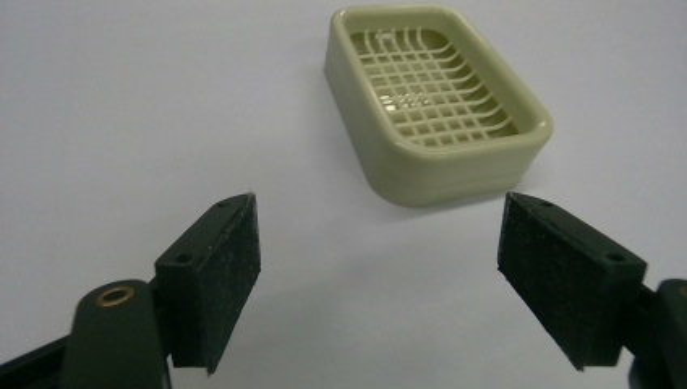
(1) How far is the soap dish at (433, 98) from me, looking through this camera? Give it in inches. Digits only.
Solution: 7.5
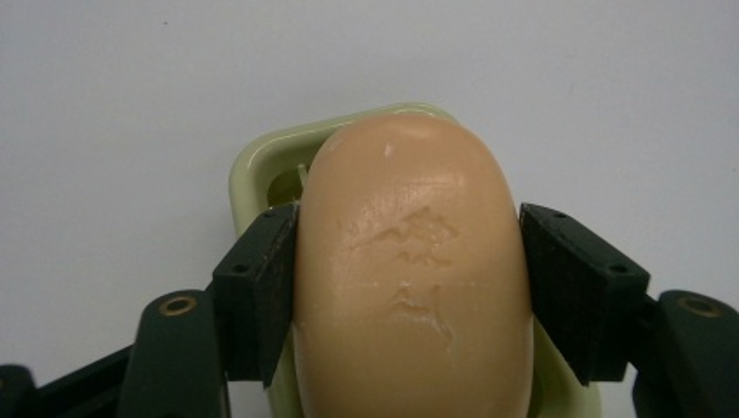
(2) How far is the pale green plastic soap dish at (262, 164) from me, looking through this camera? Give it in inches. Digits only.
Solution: 5.1
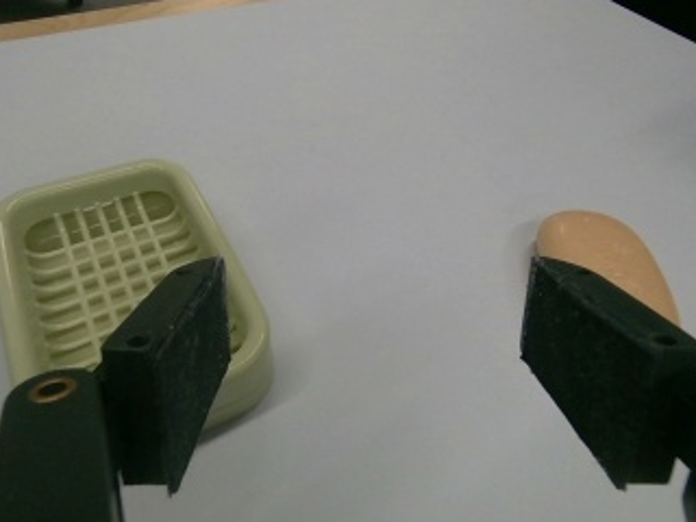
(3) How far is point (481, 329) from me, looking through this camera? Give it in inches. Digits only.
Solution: 8.7
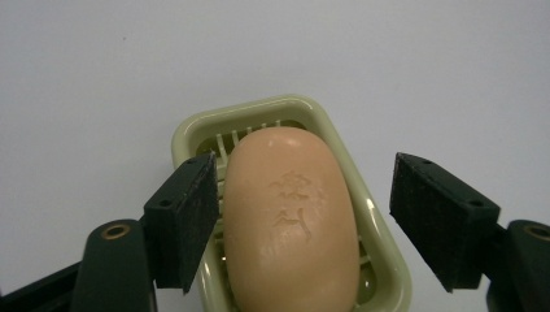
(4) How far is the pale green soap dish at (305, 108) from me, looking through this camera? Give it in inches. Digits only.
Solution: 6.2
